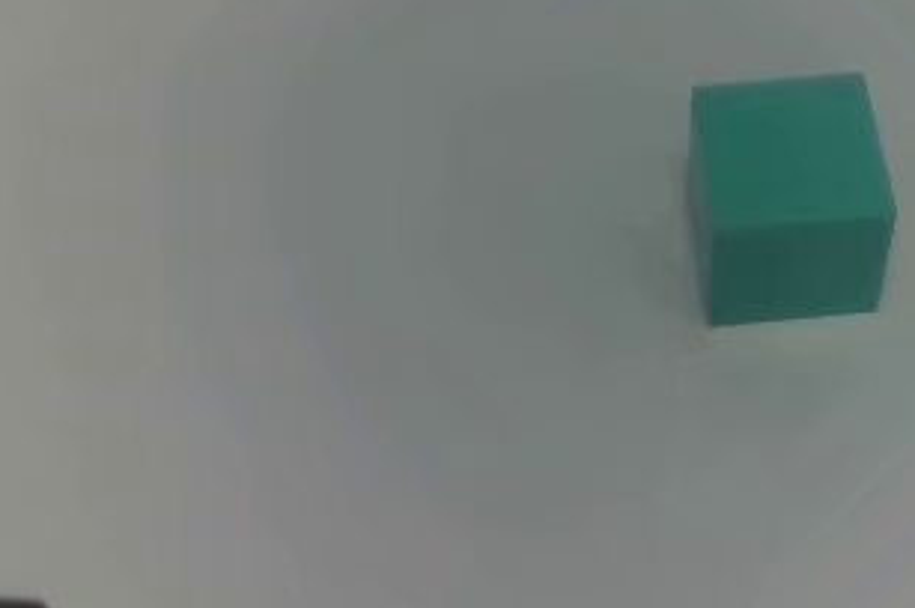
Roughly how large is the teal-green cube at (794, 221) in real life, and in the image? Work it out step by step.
True size ≈ 5.5 cm
Edges: (781, 82), (803, 316)
Size in the image = √((803 − 781)² + (316 − 82)²) = 235 px
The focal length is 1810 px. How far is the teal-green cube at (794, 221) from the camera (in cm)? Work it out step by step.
Depth = focal length × true size / size in the image = 1810 × 5.5 / 235 = 42.4 cm
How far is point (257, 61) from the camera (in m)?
0.47
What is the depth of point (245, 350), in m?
0.42
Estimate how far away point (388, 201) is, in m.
0.45
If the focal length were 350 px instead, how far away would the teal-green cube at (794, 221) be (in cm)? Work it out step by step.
Depth = focal length × true size / size in the image = 350 × 5.5 / 235 = 8.2 cm
